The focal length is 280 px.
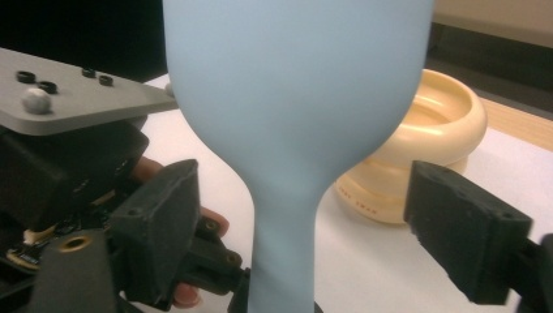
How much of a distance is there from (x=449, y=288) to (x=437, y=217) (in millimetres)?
168

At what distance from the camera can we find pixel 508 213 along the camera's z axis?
0.064 m

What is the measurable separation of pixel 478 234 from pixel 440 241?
13 mm

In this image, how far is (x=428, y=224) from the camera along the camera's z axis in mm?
83

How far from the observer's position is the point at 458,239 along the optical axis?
0.072m

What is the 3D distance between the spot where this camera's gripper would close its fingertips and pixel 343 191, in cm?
14.5

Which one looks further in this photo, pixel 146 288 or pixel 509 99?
pixel 509 99

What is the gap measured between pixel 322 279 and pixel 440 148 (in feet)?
0.411

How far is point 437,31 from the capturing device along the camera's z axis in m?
1.884

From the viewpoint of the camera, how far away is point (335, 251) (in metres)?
0.230

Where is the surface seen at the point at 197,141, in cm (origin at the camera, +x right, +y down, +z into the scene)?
(-9.5, -1.8, 34.2)

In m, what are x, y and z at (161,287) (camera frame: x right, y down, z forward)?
(-0.028, 0.032, 0.069)

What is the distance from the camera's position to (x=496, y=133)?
319mm

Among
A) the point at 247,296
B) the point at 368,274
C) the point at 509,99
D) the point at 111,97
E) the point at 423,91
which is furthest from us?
the point at 509,99

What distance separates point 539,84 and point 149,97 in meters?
2.166

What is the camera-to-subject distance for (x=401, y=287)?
206 millimetres

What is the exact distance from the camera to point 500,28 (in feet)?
4.211

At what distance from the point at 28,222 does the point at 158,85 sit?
1.282 feet

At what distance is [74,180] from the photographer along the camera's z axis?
9.3 centimetres

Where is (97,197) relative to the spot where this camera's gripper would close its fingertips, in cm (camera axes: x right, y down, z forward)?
(-8.3, 1.0, 0.4)

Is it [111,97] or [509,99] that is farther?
[509,99]

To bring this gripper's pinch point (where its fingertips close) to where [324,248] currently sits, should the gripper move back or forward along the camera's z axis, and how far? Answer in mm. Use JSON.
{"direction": "forward", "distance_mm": 120}

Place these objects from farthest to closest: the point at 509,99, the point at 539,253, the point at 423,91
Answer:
the point at 509,99 > the point at 423,91 > the point at 539,253

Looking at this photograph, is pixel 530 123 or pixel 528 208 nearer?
pixel 528 208

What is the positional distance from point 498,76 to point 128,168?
2.136m

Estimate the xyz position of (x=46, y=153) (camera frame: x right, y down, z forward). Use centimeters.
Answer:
(-7.0, -0.1, 8.5)

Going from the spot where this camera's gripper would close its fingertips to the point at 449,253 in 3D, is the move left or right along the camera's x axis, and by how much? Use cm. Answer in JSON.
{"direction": "right", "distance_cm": 3.8}
